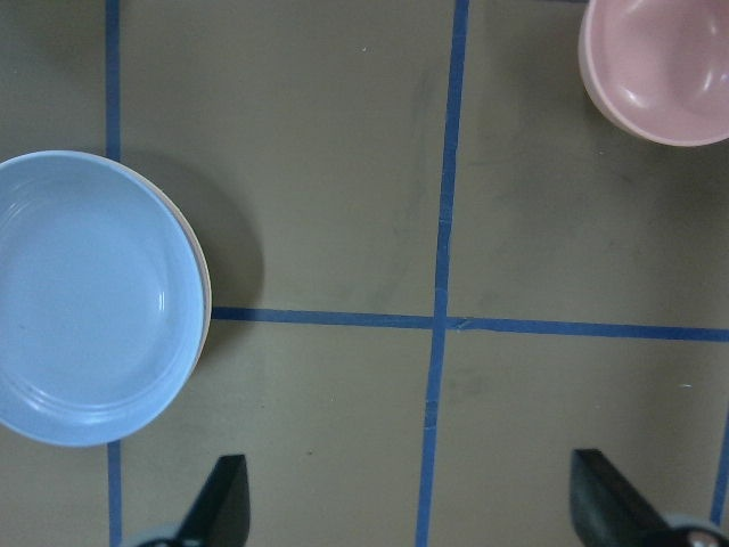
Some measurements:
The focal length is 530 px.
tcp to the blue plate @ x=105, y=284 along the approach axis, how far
The blue plate: 233 millimetres.
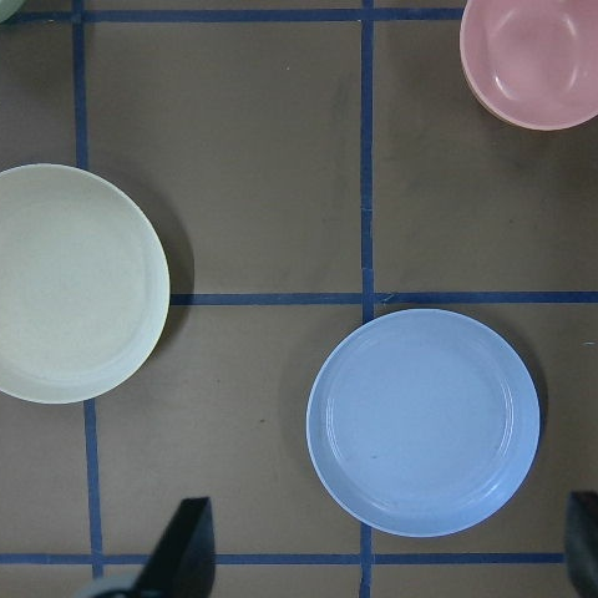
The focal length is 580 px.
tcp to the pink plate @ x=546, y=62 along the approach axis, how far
The pink plate: 350 millimetres.
